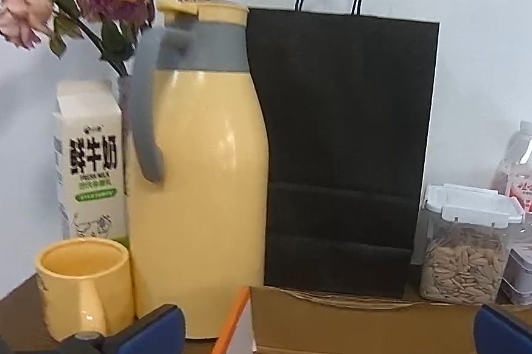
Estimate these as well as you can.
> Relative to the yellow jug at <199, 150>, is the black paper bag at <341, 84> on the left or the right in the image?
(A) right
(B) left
A
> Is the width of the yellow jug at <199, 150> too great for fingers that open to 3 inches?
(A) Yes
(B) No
A
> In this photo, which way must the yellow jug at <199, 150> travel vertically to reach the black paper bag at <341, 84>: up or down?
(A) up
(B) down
A
